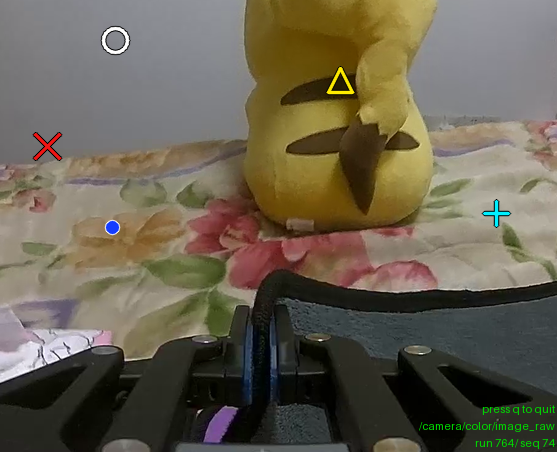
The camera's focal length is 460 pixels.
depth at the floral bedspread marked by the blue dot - 0.561 metres
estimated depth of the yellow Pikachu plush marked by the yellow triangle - 0.485 metres
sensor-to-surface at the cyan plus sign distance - 0.562 metres
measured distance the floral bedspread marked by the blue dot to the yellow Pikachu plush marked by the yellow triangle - 0.334 metres
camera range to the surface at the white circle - 1.347 metres
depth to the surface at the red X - 1.471 metres
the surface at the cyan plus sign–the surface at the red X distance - 1.465 metres
